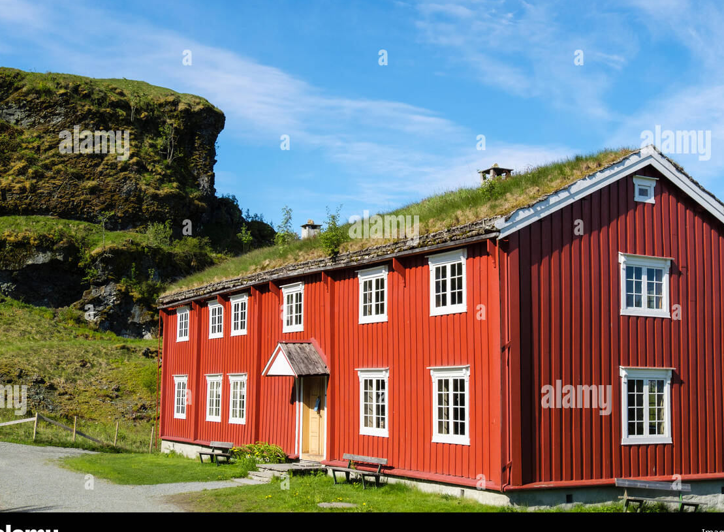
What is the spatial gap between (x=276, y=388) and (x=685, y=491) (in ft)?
40.1

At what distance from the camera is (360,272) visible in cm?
2092

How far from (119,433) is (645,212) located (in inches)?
1155

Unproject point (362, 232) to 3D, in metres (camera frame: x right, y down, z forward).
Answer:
(0.00, -0.96, 22.41)

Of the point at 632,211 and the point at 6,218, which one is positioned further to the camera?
the point at 6,218

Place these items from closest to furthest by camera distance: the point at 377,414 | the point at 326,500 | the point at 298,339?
the point at 326,500
the point at 377,414
the point at 298,339

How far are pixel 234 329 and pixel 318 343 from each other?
18.7ft

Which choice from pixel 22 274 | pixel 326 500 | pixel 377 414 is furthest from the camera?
pixel 22 274

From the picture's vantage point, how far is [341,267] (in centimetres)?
2140

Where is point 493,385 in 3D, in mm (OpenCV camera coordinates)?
(2761, 2501, 16235)

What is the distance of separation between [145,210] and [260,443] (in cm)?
5793

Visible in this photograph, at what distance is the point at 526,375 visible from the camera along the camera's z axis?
643 inches

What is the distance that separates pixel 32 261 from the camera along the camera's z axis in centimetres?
6517

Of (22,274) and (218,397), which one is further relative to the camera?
(22,274)

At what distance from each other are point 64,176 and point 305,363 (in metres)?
61.8

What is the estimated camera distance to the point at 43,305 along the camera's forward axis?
65242 mm

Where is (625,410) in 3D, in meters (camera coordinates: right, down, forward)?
(5.94, 3.26, 17.39)

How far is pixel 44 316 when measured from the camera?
62.0 m

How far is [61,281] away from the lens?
6632 cm

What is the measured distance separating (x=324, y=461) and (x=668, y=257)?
10.5 m

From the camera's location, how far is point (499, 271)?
53.8ft

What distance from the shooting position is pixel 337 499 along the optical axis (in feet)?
55.7

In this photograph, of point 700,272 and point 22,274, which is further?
point 22,274
